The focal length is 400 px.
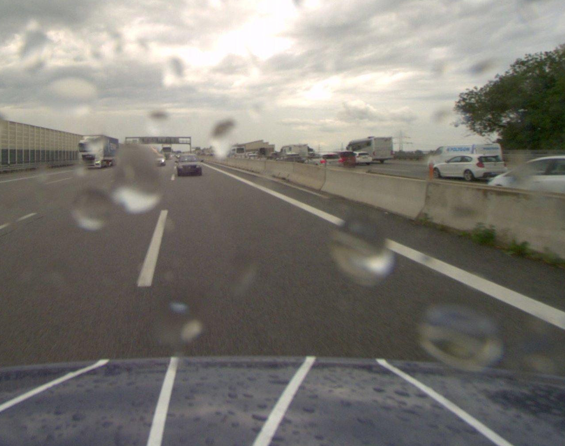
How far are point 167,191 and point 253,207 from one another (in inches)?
232

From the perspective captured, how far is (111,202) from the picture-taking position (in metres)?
12.7

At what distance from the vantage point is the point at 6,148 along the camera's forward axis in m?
35.0

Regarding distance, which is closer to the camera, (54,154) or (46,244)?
(46,244)

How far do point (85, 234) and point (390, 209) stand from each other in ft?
22.4

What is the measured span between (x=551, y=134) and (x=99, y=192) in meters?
66.9

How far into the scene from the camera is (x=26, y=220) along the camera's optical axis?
30.0 ft

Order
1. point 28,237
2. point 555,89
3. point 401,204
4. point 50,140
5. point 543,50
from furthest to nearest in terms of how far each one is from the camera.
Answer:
point 543,50 > point 555,89 > point 50,140 > point 401,204 > point 28,237

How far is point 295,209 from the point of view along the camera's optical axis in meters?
11.1

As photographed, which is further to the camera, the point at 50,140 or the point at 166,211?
the point at 50,140

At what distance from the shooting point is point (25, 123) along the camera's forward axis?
129 ft

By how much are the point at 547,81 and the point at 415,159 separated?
34283mm

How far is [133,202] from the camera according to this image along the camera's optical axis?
41.3 ft

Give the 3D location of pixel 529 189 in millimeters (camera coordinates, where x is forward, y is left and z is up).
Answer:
(14062, -6789, 1148)

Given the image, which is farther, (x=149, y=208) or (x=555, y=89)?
(x=555, y=89)

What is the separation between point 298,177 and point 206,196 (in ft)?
16.6

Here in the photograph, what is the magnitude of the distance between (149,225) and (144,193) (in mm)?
6795

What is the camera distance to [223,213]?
34.1ft

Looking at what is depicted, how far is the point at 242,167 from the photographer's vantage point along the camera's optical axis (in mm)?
31893

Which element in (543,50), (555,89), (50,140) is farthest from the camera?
(543,50)

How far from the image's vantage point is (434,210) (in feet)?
28.6

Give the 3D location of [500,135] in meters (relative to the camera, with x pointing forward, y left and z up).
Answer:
(70.02, -31.04, 13.75)

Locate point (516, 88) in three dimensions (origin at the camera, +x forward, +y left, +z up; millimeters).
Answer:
(66724, -32197, 20062)
